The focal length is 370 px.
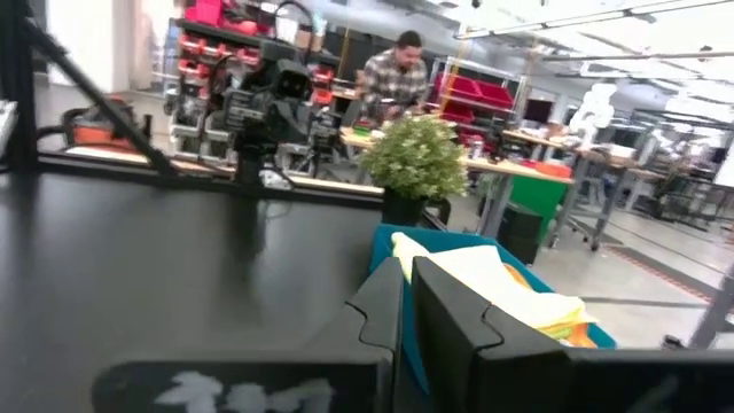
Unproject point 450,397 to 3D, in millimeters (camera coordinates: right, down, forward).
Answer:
(16, 36, 71)

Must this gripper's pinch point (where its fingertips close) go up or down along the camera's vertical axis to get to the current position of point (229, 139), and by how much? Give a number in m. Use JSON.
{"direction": "up", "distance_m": 0.149}

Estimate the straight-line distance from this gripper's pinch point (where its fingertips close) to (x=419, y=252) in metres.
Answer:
0.34

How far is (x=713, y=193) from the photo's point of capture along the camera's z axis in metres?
4.88

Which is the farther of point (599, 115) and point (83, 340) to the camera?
point (599, 115)

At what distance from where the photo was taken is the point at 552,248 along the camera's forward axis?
140.48 inches

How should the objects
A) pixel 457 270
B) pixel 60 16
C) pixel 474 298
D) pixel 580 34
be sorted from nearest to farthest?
pixel 474 298, pixel 457 270, pixel 60 16, pixel 580 34

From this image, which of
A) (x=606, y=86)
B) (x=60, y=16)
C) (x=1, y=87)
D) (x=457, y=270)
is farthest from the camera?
(x=60, y=16)

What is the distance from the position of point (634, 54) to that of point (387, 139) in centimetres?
549.8

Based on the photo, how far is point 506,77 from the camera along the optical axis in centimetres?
495.7

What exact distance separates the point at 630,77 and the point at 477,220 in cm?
335.6

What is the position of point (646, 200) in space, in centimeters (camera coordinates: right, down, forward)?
(409.8, -13.7, 545.4)

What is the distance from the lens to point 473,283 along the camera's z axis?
0.36 m

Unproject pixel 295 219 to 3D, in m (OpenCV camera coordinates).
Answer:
(-0.128, 0.018, 0.646)

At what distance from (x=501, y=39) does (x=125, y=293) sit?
5.41 m

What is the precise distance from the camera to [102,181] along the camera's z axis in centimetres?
62.0

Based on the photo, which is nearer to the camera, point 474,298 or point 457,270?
point 474,298

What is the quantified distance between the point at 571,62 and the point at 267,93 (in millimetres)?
5482

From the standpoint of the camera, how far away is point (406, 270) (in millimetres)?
365

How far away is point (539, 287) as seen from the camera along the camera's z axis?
1.459ft

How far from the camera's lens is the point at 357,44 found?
13.914 feet

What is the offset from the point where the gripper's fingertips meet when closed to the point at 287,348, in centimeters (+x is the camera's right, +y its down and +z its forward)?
(-8.7, 11.1, 23.8)

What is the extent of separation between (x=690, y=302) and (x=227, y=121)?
3.86 metres

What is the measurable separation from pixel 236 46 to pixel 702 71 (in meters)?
5.56

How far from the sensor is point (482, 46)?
4.86 meters

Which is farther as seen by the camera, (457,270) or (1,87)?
(1,87)

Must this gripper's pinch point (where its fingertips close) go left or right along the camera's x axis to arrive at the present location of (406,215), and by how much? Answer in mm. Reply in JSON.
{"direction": "right", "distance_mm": 56}
